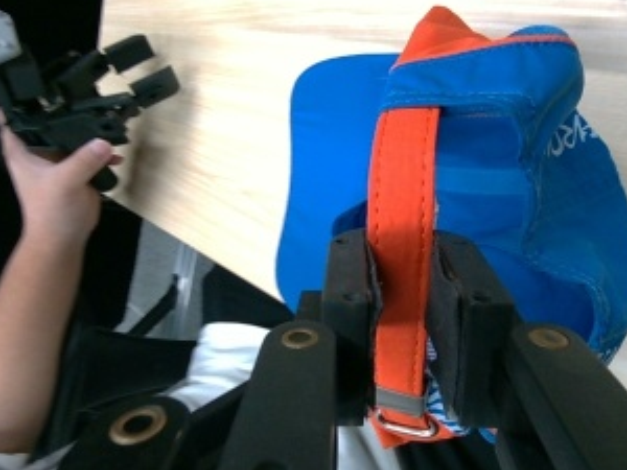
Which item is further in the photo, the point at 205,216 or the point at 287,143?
the point at 205,216

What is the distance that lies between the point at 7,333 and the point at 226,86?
0.30 metres

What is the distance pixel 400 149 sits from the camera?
10.8cm

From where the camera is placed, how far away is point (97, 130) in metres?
0.40

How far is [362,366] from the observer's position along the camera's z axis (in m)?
0.08

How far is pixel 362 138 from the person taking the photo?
11.46 inches

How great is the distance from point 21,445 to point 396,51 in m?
0.48

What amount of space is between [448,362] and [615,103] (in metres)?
0.18

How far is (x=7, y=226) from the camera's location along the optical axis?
1229 mm

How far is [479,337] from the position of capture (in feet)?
0.24

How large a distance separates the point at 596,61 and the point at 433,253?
16.9 centimetres

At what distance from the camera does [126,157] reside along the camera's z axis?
0.52m

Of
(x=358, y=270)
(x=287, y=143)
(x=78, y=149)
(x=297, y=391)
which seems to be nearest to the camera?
(x=297, y=391)

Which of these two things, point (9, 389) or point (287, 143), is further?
point (9, 389)

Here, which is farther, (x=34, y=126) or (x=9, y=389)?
(x=9, y=389)

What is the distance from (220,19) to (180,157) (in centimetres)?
13.0

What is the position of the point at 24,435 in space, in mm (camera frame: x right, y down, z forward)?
(-272, 190, 455)

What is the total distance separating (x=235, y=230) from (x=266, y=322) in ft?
0.37

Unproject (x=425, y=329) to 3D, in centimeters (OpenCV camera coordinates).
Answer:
(2.7, 2.2, 10.6)

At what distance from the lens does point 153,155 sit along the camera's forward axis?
1.583 ft

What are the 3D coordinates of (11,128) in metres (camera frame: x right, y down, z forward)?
(-0.242, -0.086, 0.390)

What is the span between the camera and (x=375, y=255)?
11.0cm

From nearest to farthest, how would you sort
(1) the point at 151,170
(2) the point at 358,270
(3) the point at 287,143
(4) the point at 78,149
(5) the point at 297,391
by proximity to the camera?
(5) the point at 297,391, (2) the point at 358,270, (3) the point at 287,143, (4) the point at 78,149, (1) the point at 151,170
